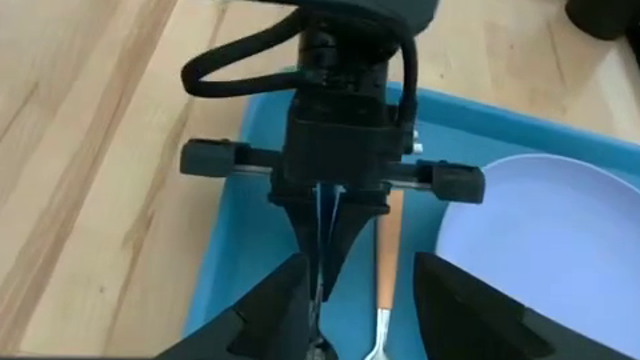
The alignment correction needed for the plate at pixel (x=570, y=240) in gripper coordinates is 191 millimetres right and 99 millimetres down.
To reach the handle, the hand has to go right.
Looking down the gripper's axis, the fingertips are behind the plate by 213 millimetres.
